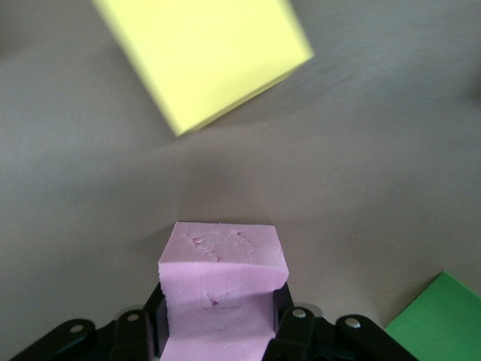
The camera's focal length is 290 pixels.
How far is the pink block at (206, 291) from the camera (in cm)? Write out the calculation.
True size ≈ 5.0 cm
Edges: (163, 291), (272, 291)
Size in the image = 272 − 163 = 109 px
Distance = focal length × true size ÷ size in the image = 290 × 5.0 ÷ 109 = 13.3 cm
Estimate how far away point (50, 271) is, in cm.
19.1
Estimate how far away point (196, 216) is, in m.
0.186
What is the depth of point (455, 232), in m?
0.195
